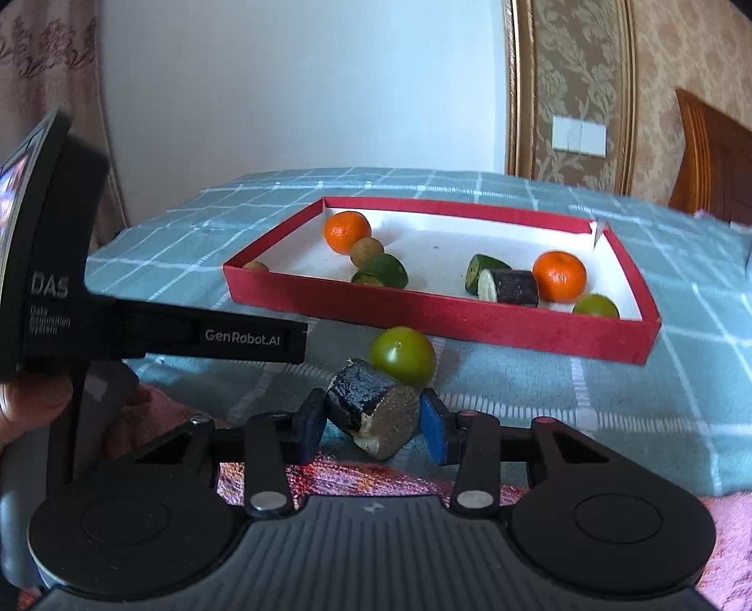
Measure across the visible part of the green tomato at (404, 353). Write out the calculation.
Real size ≈ 3.2 cm
Edges: (377, 338), (434, 371)
Size in pixels = √((434 - 377)² + (371 - 338)²) = 66 px
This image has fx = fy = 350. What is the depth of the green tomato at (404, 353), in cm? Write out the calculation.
Distance from the camera = focal length × real size / size in pixels = 350 × 3.2 / 66 = 17.0 cm
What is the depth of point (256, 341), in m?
0.139
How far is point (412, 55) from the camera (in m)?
0.736
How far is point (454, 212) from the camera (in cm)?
35.7
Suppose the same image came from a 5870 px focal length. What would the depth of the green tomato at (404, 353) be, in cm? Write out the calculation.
Distance from the camera = focal length × real size / size in pixels = 5870 × 3.2 / 66 = 284.6 cm
